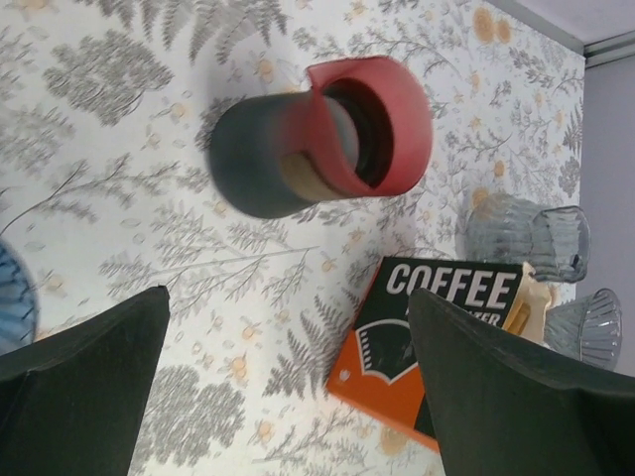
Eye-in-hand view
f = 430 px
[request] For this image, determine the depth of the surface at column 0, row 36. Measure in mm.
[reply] The surface at column 0, row 36 sits about 226 mm away.
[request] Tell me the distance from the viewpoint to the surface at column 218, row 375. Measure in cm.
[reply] The depth is 30.7 cm.
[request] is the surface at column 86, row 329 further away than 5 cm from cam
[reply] yes
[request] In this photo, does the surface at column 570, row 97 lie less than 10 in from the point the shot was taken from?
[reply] no
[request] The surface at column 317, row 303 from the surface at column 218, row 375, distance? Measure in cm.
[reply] ~10.0 cm
